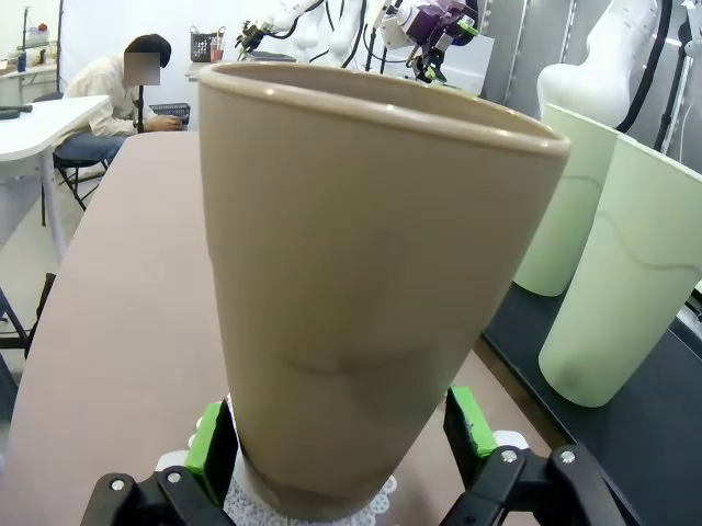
i need the depth for pixel (383, 334)
around 0.064 m
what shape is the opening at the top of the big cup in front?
round
Distance between pixel (244, 450) and pixel (312, 493) please
around 0.026 m
Range to pixel (538, 115)?
around 3.221 m
Checking: how far is the coaster at (258, 505) from the tan cup at (362, 275)?
around 0.135 m
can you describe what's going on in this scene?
a gripper with black and green fingers is positioned around a large tan cup standing on a white lacy doily. two pale green cups stand on a dark surface to the right. in the background there are white robot arms and a person sitting at a table.
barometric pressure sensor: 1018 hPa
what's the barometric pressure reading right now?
1018 hPa
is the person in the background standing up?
no, they're sitting down.
